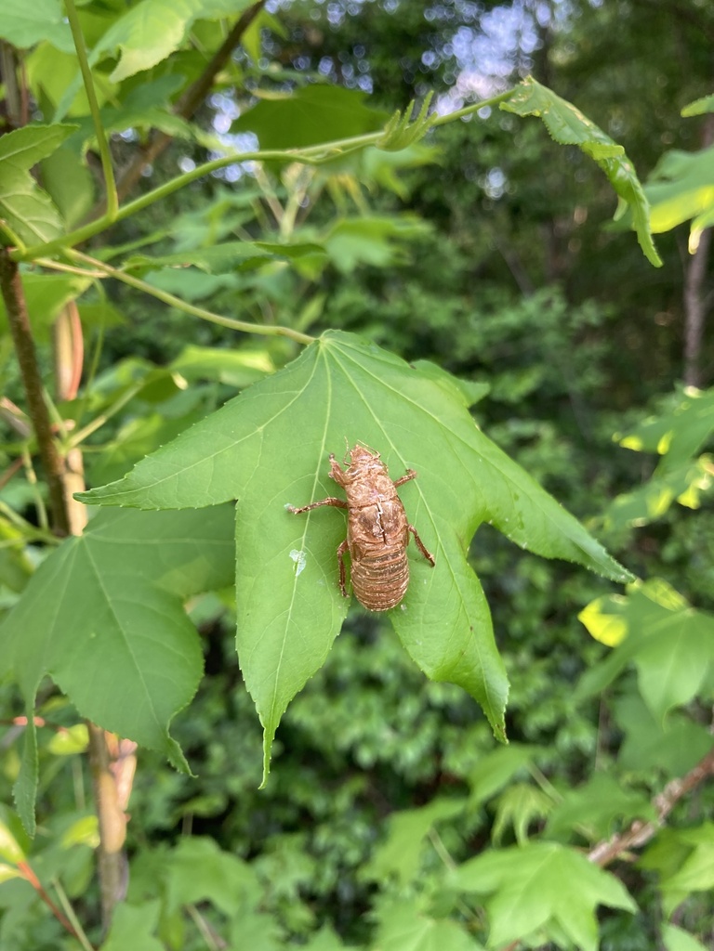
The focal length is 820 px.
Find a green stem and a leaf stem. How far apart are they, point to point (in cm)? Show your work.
Green stem: pixel (212, 165), depth ≈ 13.4 cm
Leaf stem: pixel (191, 306), depth ≈ 14.8 cm
Difference in the image plane ≈ 2.1 cm
Depth difference = 14.8 - 13.4 = 1.4 cm
Straight-line distance = sqrt(difference in the image plane^2 + depth difference^2) = sqrt(2.1^2 + 1.4^2) = 2.5 cm
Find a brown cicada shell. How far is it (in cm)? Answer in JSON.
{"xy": [373, 529], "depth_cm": 13.4}
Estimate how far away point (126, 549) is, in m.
0.161
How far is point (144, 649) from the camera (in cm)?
14.7
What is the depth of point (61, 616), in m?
0.153
